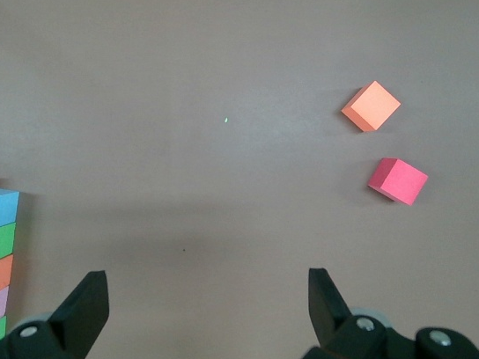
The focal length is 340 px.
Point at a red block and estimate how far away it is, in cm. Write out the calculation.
Position in the image: (398, 180)
Edges: (388, 197), (407, 163)
Span in the image = sqrt((407 - 388)^2 + (197 - 163)^2) = 39 px
Actual span ≈ 6.6 cm
Distance = focal length * actual span / span in the image = 340 * 6.6 / 39 = 57.5 cm
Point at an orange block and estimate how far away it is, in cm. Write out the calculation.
Position in the image: (372, 106)
Edges: (356, 123), (386, 90)
Span in the image = sqrt((386 - 356)^2 + (123 - 90)^2) = 45 px
Actual span ≈ 7.4 cm
Distance = focal length * actual span / span in the image = 340 * 7.4 / 45 = 55.9 cm
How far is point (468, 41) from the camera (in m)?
0.636
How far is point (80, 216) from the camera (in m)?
0.648
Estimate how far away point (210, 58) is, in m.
0.644
